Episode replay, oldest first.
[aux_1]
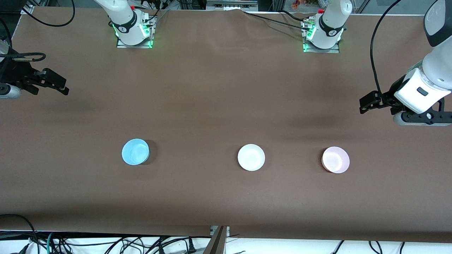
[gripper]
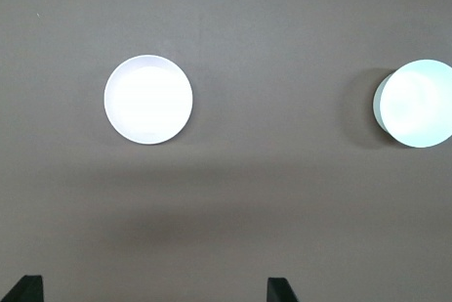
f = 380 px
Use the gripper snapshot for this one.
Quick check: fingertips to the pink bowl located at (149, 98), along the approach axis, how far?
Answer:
398 millimetres.
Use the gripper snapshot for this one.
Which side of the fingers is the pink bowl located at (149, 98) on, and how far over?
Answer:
35 millimetres to the left.
